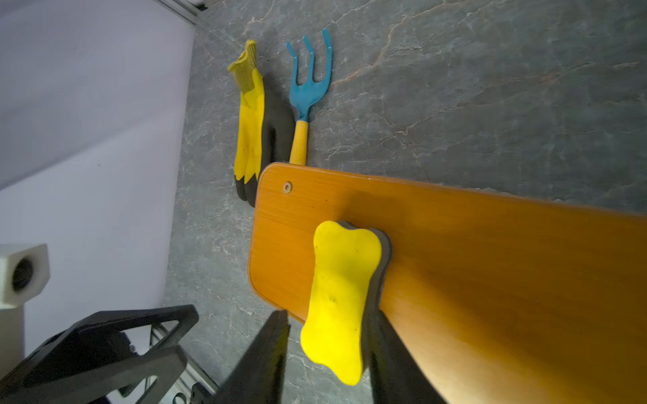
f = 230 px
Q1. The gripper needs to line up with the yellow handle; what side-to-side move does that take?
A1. Left by 3.8 cm.

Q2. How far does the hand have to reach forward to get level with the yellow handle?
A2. About 25.8 cm.

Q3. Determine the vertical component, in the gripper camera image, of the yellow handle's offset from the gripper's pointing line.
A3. Up by 0.6 cm.

